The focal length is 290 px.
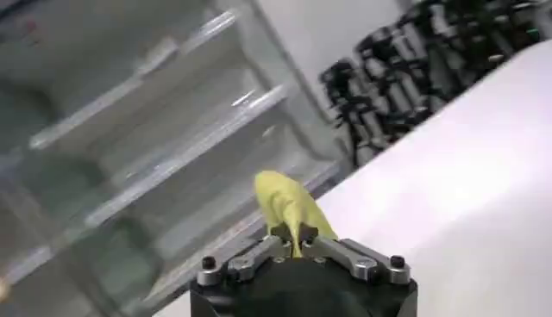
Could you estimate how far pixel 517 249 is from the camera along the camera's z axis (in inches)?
10.04

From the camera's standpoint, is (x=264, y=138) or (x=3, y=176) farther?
(x=264, y=138)

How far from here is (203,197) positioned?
56.32 inches

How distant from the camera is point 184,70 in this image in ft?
4.005

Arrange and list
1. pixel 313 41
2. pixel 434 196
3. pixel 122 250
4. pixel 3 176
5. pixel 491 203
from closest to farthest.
pixel 491 203, pixel 434 196, pixel 3 176, pixel 122 250, pixel 313 41

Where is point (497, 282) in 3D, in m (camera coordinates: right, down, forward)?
(0.186, 0.102, 0.239)

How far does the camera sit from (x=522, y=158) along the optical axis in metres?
0.365

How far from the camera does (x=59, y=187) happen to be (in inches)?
46.86

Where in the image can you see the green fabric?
(289,207)

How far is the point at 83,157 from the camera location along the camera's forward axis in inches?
53.27

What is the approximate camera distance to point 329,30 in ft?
5.702

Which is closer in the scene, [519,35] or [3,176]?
[3,176]

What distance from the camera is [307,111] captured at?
110.8 centimetres

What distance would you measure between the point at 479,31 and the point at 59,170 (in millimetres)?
2044

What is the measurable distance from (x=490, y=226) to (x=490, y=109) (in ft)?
1.191

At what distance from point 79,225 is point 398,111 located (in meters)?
1.392

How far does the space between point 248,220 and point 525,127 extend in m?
0.929

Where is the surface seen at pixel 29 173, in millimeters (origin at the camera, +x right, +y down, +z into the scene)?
(-935, 43, 1067)
